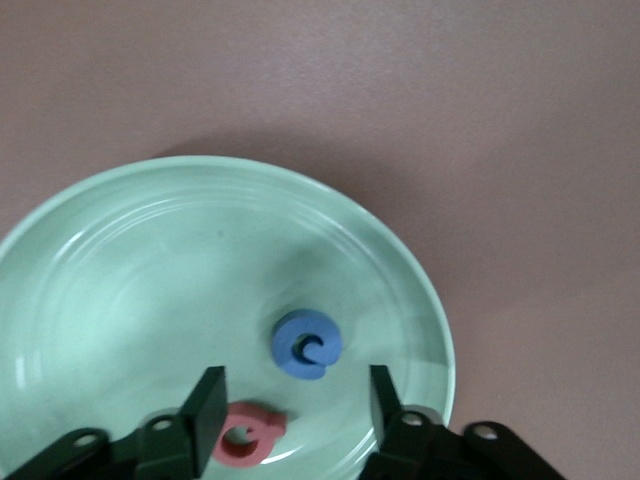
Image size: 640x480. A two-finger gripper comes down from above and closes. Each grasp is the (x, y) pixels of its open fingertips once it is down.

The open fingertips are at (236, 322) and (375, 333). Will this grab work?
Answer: No

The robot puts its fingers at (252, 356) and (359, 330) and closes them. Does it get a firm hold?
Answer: Yes

